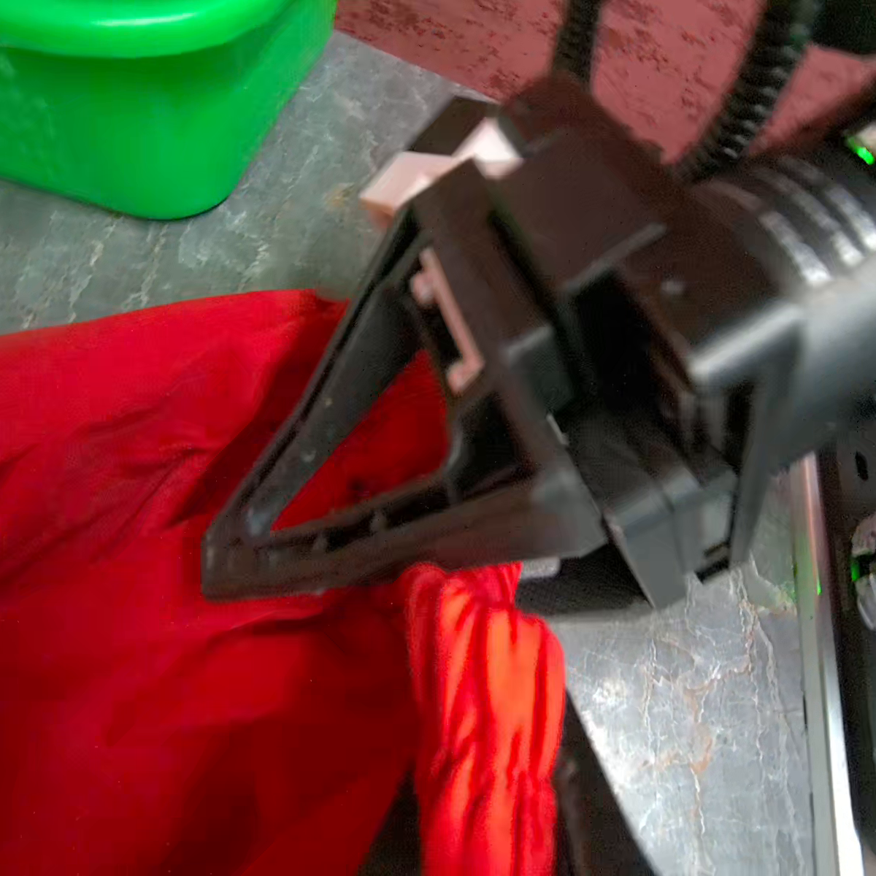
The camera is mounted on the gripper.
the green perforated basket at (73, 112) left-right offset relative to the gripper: left: 14.6 cm
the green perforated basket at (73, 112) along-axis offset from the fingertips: 13.8 cm
